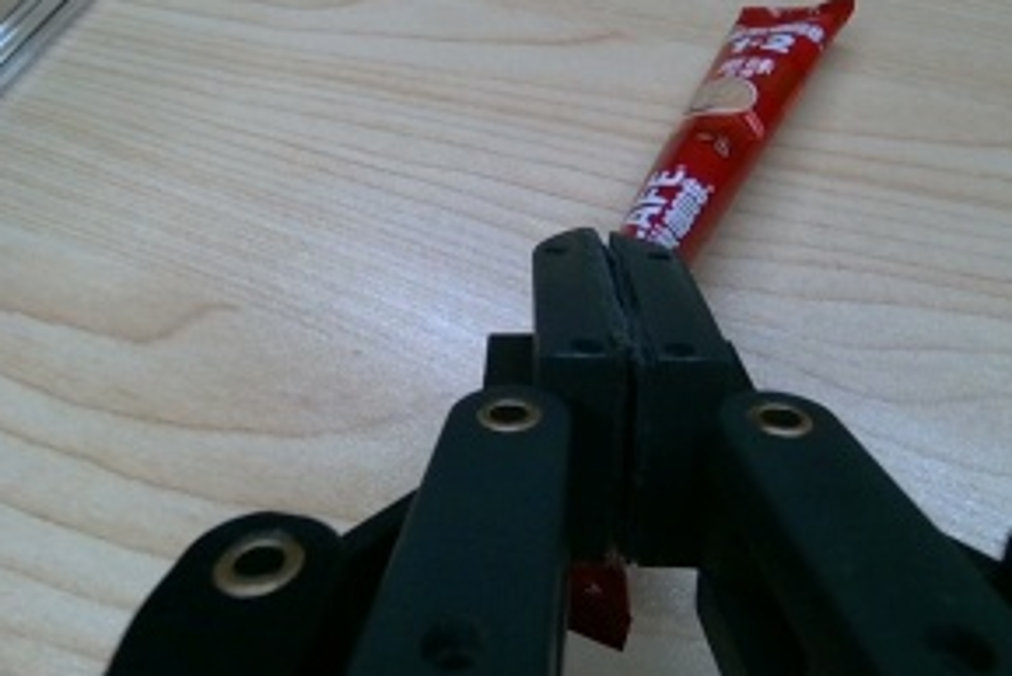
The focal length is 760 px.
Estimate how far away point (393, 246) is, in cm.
15.5
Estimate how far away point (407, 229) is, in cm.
15.7
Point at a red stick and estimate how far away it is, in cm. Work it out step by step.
Position in the image: (726, 117)
Edge pixels: (699, 89), (770, 135)
Span in the image = sqrt((770 - 699)**2 + (135 - 89)**2) = 85 px
Actual span ~ 1.7 cm
Depth = focal length * actual span / span in the image = 760 * 1.7 / 85 = 15.2 cm
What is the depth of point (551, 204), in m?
0.16
